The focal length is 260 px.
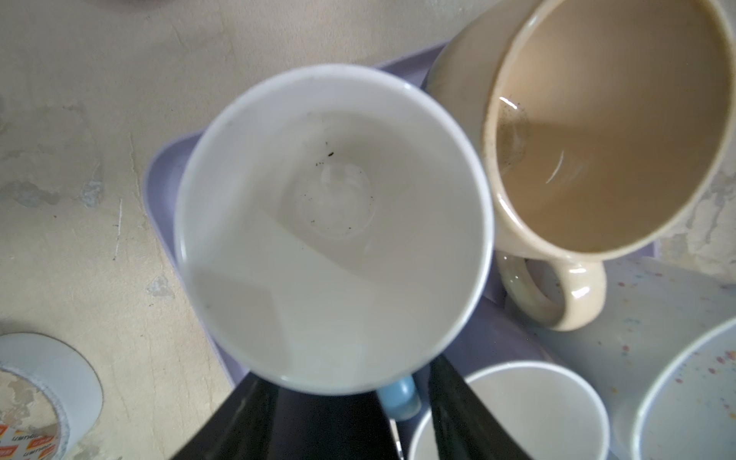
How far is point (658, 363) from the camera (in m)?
0.094

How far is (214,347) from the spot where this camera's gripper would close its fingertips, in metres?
0.130

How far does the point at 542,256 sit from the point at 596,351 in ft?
0.184

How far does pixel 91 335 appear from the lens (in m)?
0.180

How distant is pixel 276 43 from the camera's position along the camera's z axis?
5.93 inches

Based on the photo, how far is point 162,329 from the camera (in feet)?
0.596

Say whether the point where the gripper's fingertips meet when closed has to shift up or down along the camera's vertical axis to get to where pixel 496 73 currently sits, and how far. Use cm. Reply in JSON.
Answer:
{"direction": "up", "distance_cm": 9.1}

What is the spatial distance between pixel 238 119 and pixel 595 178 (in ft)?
0.456

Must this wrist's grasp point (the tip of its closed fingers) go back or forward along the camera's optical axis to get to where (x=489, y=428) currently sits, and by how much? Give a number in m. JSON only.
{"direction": "back", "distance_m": 0.032}

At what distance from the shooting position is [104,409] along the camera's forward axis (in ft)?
0.625

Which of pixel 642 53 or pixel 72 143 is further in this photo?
pixel 72 143

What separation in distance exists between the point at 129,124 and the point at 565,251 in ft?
0.751

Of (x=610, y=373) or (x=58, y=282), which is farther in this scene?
(x=58, y=282)

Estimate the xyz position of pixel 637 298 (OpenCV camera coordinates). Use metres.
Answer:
(0.116, 0.029, 0.106)

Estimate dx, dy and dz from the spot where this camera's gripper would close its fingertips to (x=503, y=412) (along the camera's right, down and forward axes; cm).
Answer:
(7.7, 4.1, 3.8)

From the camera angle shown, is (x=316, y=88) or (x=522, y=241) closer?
(x=316, y=88)

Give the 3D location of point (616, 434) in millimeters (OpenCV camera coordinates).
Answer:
(107, 81, 105)

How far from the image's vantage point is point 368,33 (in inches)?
5.98

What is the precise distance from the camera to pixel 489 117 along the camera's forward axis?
0.077m

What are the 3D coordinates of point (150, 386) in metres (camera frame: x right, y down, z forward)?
(-0.152, 0.113, 0.190)

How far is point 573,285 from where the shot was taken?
10.7 cm

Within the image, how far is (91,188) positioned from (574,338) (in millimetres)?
280

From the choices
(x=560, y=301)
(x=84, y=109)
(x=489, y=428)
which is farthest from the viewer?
(x=84, y=109)

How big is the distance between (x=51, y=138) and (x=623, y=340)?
1.018 ft

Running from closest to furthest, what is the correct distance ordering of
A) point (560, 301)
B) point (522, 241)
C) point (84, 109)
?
point (522, 241)
point (560, 301)
point (84, 109)

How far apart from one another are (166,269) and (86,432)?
122 millimetres

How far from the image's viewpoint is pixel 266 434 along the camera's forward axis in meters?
0.077
